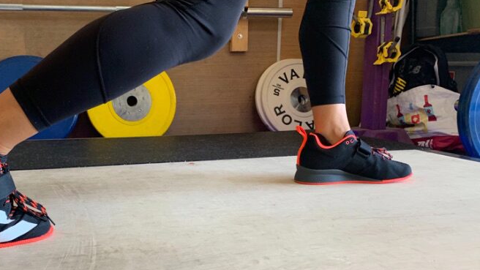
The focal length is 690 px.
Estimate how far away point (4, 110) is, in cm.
93.6
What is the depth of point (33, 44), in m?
2.594
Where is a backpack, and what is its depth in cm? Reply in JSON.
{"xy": [420, 70], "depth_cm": 261.4}
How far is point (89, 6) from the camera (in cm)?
255.8
